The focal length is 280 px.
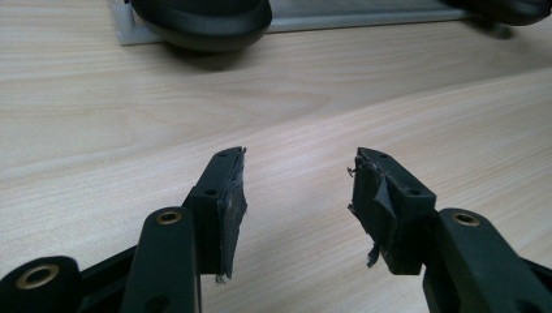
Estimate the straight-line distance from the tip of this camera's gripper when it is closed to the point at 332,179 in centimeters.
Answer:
4.8

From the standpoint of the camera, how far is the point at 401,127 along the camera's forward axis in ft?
0.641

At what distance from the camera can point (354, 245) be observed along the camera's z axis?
13.3 cm

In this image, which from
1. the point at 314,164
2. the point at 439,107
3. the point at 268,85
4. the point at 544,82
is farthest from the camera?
the point at 544,82

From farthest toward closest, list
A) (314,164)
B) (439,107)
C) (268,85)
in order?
1. (439,107)
2. (268,85)
3. (314,164)

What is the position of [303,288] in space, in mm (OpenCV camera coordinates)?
(12, 55, 116)

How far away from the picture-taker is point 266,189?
14.2cm

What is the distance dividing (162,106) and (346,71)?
14.3 cm

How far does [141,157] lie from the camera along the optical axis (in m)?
0.139

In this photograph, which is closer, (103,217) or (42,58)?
(103,217)

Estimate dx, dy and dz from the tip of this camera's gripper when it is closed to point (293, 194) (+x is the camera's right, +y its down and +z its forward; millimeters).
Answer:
(-1, 13, 31)

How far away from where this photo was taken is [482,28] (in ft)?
1.171

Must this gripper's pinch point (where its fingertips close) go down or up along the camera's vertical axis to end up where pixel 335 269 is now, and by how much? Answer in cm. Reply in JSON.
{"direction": "down", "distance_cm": 4.3}

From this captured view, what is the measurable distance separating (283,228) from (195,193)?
0.222 ft

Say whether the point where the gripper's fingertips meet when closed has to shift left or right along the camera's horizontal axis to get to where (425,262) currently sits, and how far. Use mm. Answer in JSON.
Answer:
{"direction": "right", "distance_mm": 29}

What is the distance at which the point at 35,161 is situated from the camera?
0.413 ft

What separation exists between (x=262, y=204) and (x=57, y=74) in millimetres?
139

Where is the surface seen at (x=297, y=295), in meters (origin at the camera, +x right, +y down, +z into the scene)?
(0.009, 0.057, 0.114)

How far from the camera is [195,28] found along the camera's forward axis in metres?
0.157

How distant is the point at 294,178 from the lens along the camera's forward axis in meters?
0.150

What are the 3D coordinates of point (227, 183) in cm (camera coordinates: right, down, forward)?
(-1.3, 0.8, 7.9)

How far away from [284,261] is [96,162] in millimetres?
98

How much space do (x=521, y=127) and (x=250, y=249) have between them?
0.247 meters

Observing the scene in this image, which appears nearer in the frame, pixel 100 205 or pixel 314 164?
pixel 100 205

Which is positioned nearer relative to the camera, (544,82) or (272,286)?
(272,286)

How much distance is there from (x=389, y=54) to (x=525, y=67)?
17.6 centimetres

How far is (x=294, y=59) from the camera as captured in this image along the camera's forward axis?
21.9 cm
